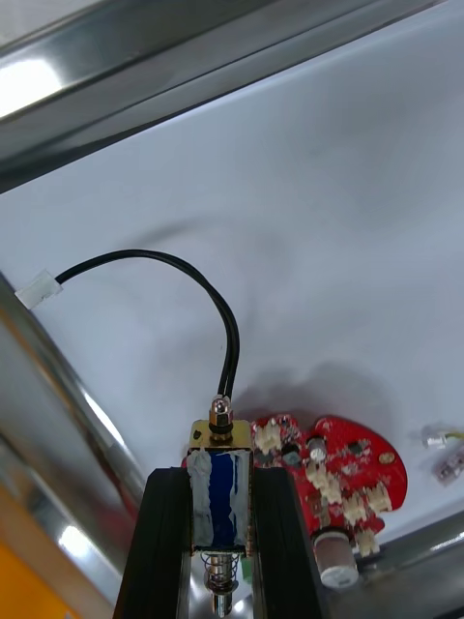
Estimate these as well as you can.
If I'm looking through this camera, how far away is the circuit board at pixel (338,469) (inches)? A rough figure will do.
6 in
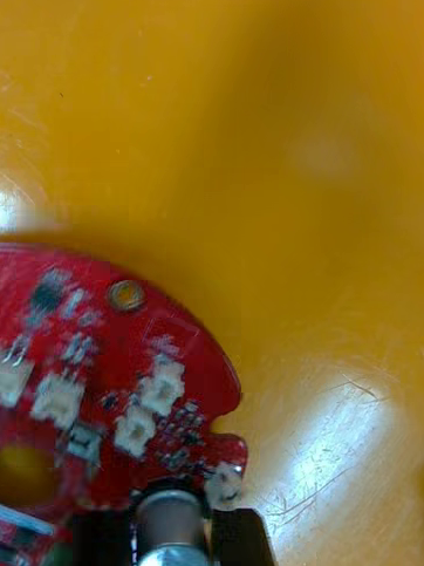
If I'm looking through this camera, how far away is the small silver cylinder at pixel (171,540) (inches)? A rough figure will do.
3 in
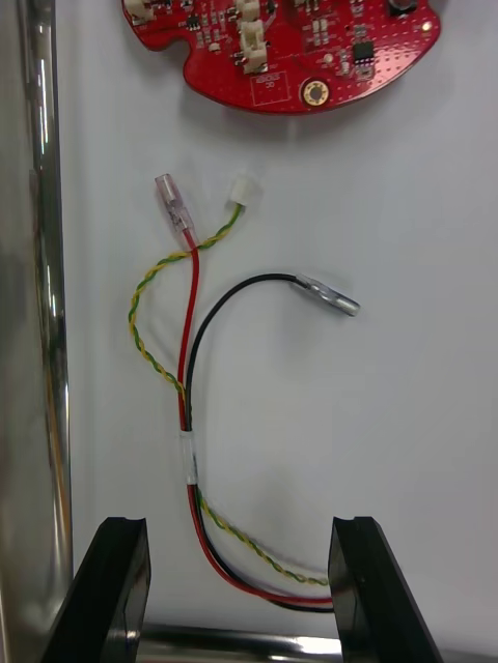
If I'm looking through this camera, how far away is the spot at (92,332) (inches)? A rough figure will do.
5 in
